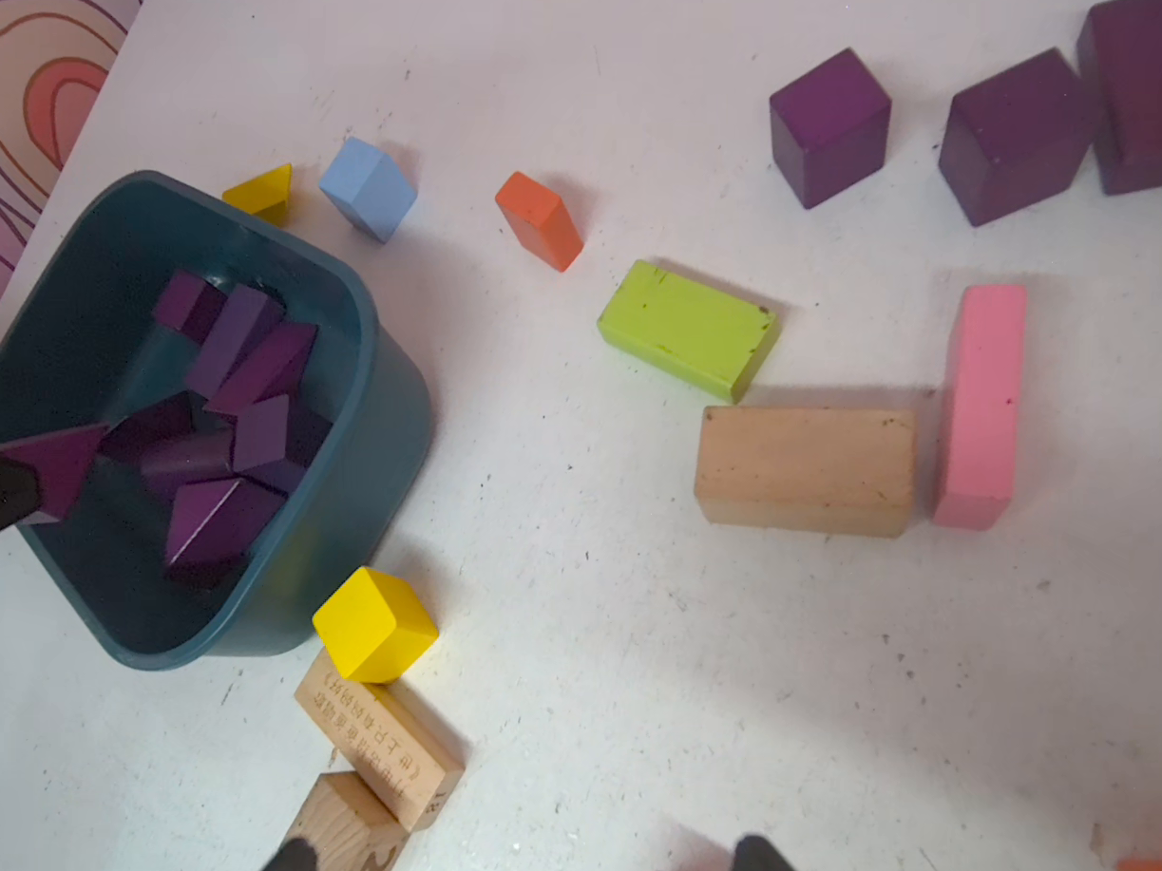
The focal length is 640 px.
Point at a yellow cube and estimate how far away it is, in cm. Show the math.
Pixel: (376, 628)
Edges: (336, 591), (410, 665)
Span in the image = √((410 - 336)² + (665 - 591)²) = 105 px
True span ≈ 4.0 cm
Depth = focal length × true span / span in the image = 640 × 4.0 / 105 = 24.4 cm
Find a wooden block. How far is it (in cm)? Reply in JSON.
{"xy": [808, 470], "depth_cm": 19.3}
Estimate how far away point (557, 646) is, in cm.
24.2
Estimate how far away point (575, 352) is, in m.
0.274
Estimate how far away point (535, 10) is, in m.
0.342
